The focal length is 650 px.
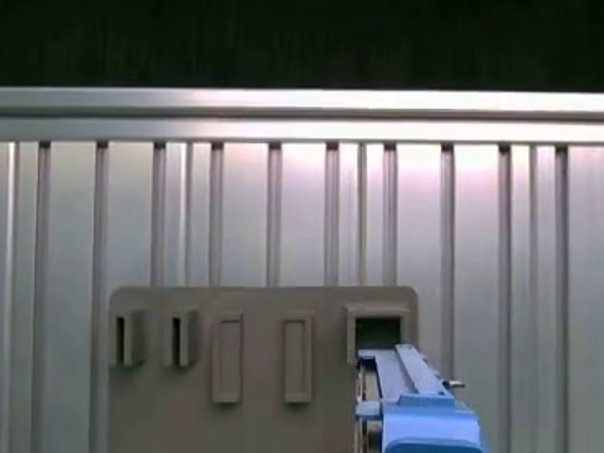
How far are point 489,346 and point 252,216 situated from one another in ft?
0.607

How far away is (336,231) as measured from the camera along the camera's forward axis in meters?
0.447

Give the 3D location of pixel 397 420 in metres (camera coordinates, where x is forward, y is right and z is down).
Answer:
(0.115, 0.017, 0.035)

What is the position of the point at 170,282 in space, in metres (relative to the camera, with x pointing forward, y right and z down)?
(0.453, -0.088, 0.038)

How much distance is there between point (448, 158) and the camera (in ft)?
1.469

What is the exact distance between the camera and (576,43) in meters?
1.222

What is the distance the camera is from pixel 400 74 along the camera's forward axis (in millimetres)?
1249

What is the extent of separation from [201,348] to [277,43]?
0.945m

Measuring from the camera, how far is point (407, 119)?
1.477ft

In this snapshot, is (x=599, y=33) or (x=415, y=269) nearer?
(x=415, y=269)

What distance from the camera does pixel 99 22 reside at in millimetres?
1325

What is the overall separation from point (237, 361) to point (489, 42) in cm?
100.6

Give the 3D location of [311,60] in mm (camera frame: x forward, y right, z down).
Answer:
(1269, 21, -319)

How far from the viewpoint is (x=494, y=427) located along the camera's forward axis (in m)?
0.427

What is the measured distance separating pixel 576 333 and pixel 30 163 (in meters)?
0.393

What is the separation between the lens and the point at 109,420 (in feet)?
1.457

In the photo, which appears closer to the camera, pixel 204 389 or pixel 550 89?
pixel 204 389

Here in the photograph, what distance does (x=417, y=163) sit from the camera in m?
0.446

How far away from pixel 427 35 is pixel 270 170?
89.9 cm

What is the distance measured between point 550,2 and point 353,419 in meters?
1.080

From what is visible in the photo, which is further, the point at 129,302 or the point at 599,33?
the point at 599,33
